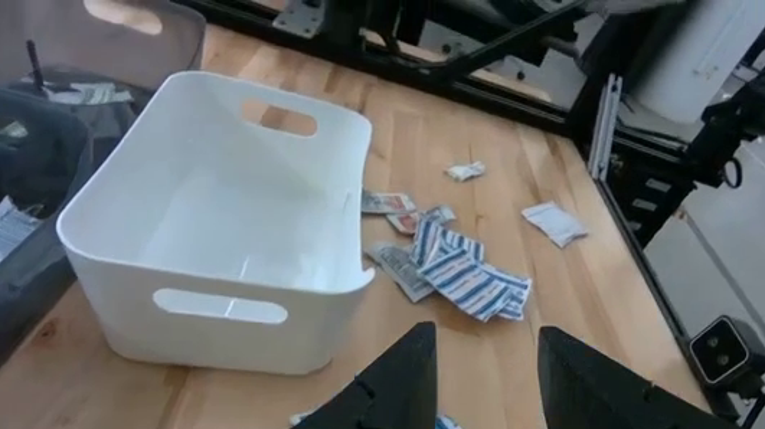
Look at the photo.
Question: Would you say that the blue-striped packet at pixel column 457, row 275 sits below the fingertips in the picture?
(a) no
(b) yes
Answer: a

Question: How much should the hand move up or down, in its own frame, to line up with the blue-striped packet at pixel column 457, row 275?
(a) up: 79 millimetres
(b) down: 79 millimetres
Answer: b

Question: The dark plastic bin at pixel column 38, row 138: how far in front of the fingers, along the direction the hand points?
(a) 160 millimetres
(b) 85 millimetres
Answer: a

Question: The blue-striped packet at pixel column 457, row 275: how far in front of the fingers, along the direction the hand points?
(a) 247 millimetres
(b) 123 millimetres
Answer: a

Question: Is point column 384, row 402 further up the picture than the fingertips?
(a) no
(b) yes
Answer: a

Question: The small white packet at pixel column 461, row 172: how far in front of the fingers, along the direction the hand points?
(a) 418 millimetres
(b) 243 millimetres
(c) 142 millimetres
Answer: a

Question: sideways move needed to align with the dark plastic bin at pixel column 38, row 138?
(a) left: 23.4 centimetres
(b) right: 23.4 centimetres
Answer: a

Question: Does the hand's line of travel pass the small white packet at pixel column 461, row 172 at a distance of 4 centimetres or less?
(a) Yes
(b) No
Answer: a

